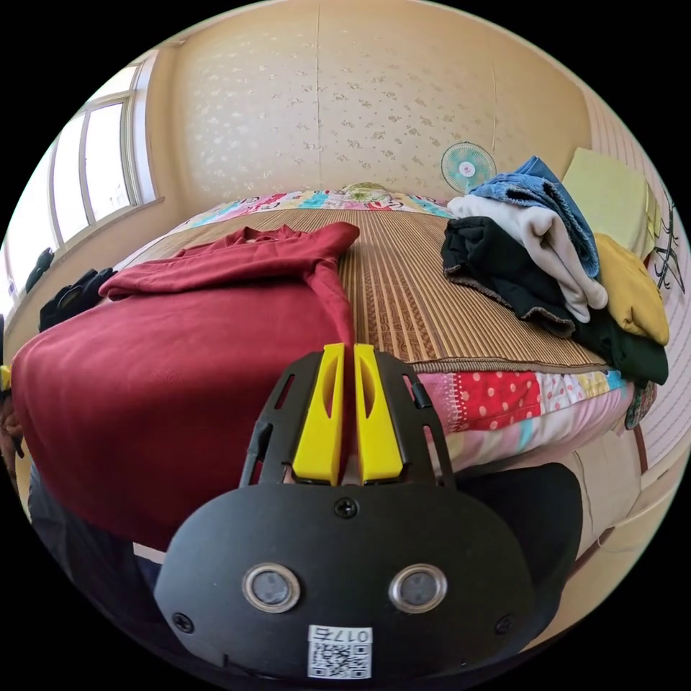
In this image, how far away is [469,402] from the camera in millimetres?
159

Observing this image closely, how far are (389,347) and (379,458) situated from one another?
0.139 m

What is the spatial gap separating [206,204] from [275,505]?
2.164 metres

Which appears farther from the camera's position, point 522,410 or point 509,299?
point 509,299

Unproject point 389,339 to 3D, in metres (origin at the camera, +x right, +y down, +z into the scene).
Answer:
(0.043, -0.012, 0.200)

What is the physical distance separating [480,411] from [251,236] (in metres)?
0.558

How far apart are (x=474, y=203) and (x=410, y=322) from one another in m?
0.351

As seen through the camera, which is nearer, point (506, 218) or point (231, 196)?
point (506, 218)

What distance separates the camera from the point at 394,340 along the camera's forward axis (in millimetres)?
199

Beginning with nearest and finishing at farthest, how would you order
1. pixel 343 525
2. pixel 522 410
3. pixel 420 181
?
pixel 343 525 → pixel 522 410 → pixel 420 181

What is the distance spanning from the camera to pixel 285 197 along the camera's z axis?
3.558 feet

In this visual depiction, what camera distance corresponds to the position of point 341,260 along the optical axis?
347 mm

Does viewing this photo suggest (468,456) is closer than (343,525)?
No

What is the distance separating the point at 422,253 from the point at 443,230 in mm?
305

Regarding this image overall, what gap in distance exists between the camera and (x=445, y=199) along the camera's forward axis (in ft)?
4.028

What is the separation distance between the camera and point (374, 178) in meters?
1.179

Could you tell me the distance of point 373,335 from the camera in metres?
0.205

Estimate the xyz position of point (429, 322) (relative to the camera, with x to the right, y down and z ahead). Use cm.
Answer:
(9.5, -3.3, 22.0)

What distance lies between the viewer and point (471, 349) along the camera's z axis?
189 mm

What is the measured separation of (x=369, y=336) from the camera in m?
0.203

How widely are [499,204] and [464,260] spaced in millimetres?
129

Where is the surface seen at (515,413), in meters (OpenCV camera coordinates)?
(0.171, 0.062, 0.157)

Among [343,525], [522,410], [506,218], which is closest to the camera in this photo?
[343,525]
